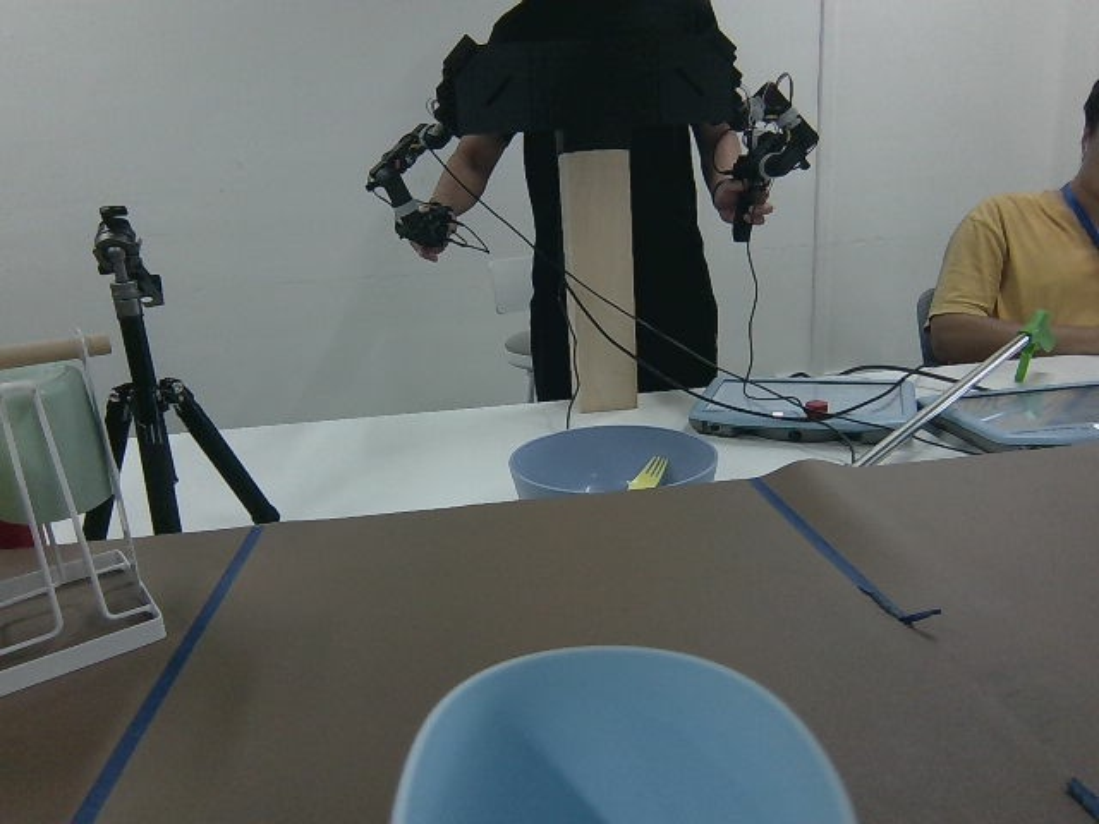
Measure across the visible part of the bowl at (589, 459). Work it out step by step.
Physical span ≈ 19.6 cm
Edge pixels: (511, 468), (712, 448)
Span in pixels = √((712 - 511)² + (468 - 448)²) = 202 px
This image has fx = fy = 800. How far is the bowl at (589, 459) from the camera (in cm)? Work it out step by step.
Distance from the camera = focal length · physical span / span in pixels = 800 · 19.6 / 202 = 77.6 cm
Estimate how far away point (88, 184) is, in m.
2.20
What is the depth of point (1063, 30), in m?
2.45
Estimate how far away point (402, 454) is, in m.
1.09
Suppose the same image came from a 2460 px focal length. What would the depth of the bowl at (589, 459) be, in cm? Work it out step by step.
Distance from the camera = focal length · physical span / span in pixels = 2460 · 19.6 / 202 = 238.7 cm
